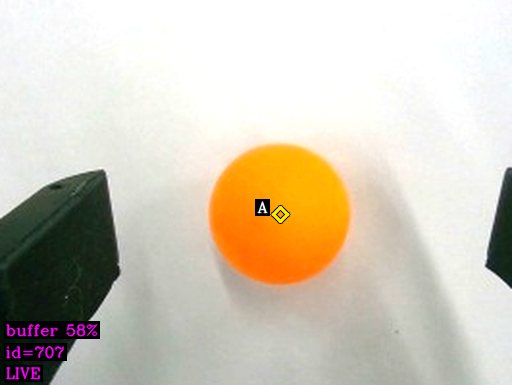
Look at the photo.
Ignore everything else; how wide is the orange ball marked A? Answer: 3.9 cm
